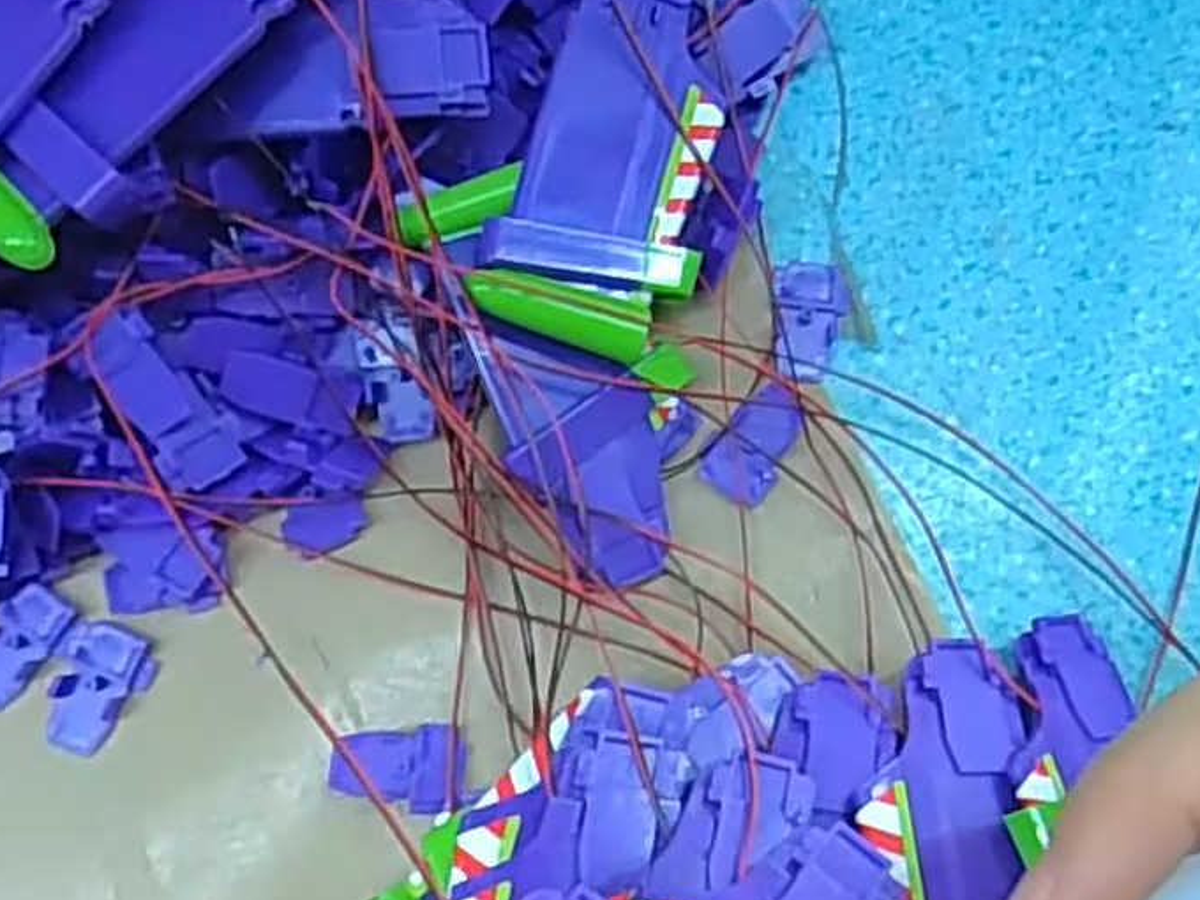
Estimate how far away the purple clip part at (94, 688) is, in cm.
25.0
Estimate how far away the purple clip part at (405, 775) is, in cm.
24.6
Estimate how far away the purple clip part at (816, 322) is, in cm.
26.9
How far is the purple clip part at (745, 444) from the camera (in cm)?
26.1
